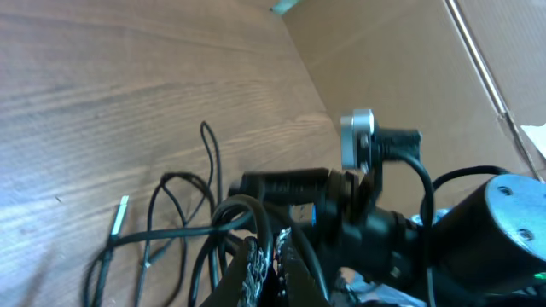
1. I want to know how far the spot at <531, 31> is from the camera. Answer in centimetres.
67.0 centimetres
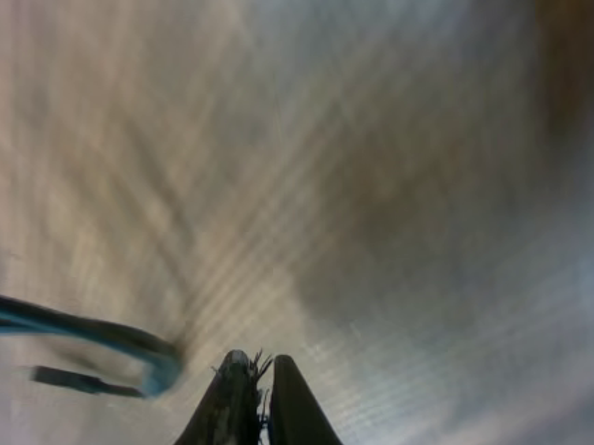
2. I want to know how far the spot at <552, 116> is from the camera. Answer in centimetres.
7.0 centimetres
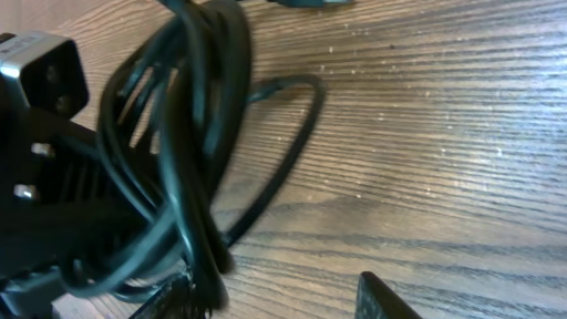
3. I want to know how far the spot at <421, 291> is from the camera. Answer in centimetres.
16.7 centimetres
